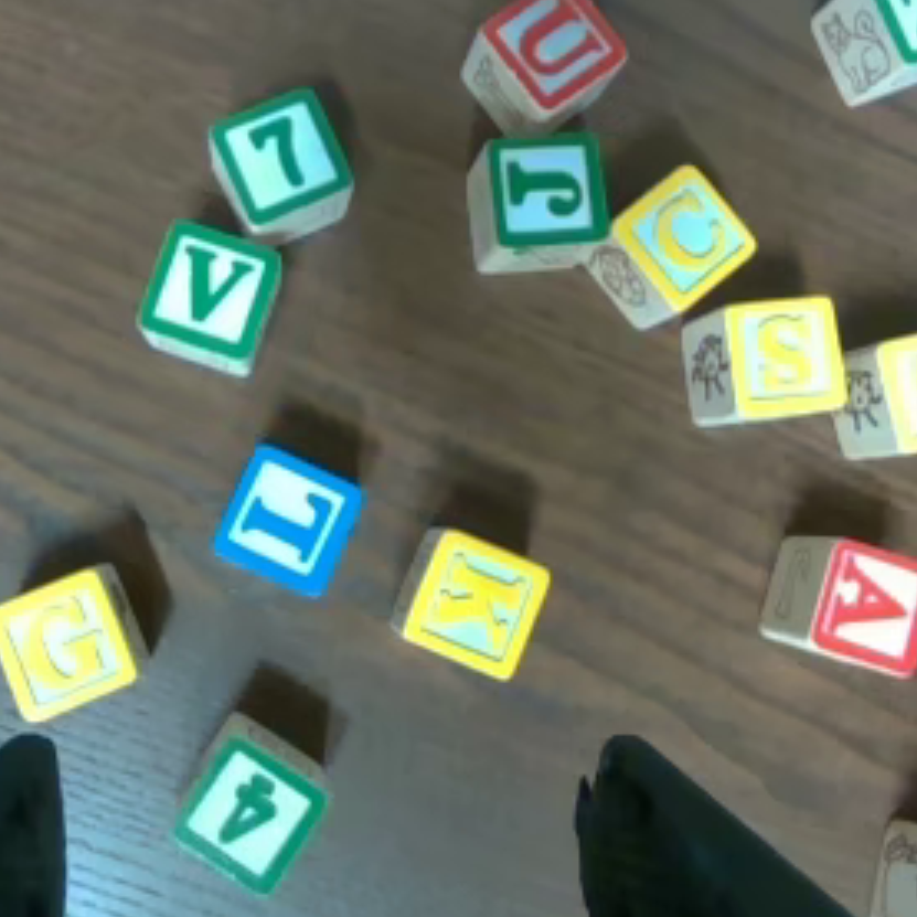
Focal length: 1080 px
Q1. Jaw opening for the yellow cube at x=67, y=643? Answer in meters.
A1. 0.033 m

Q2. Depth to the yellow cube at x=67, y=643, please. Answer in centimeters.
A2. 26.6 cm

